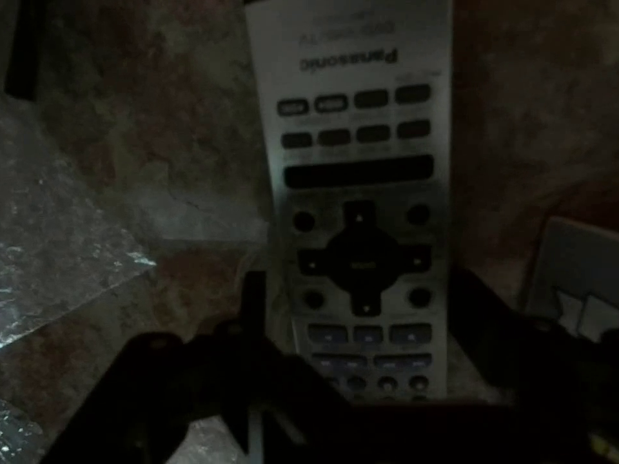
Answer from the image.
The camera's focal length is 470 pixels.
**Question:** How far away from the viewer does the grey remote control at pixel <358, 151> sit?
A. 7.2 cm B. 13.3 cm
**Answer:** B. 13.3 cm

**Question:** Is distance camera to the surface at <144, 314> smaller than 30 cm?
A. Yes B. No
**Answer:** A. Yes

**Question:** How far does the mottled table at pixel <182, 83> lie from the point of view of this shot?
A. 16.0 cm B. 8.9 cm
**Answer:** A. 16.0 cm

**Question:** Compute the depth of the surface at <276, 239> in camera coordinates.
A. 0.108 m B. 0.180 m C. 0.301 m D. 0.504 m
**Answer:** B. 0.180 m

